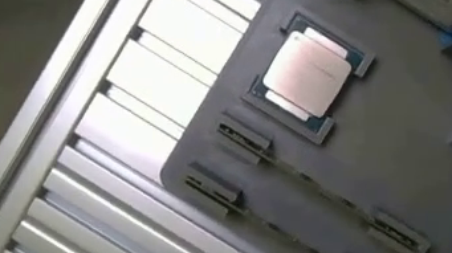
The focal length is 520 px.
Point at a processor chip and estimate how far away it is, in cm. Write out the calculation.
Position in the image: (308, 74)
Edges: (276, 57), (339, 92)
Span in the image = sqrt((339 - 276)**2 + (92 - 57)**2) = 72 px
Actual span ~ 4.2 cm
Distance from the camera = focal length * actual span / span in the image = 520 * 4.2 / 72 = 30.3 cm
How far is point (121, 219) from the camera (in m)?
0.337
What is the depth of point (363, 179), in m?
0.322
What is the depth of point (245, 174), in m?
0.324
